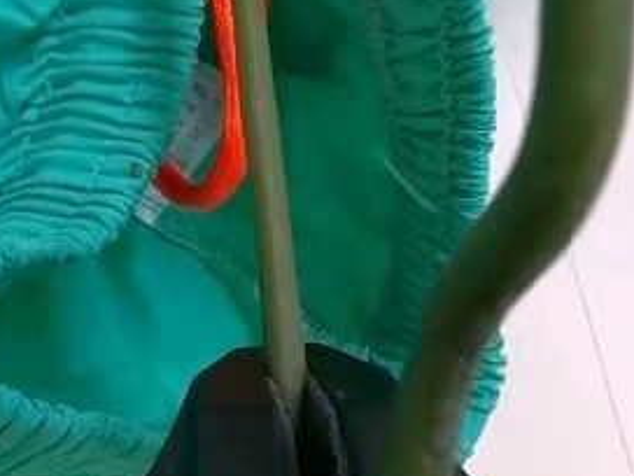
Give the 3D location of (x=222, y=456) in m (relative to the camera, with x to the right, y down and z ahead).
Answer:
(-0.007, 0.017, 0.071)

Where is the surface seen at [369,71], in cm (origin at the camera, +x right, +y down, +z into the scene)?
(0.6, -2.0, 11.7)

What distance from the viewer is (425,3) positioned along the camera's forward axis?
10.7 centimetres

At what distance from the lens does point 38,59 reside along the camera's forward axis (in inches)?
4.63

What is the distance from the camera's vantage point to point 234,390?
79mm

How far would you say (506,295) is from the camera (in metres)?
0.060

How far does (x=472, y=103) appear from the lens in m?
0.109

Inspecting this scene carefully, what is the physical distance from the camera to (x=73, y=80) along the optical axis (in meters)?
0.113

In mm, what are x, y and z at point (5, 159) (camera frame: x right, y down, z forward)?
(-39, -10, 113)

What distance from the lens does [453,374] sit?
60 millimetres

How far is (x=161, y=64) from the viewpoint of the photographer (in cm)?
11.2

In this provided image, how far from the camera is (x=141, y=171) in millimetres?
112

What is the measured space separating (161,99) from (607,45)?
69 mm
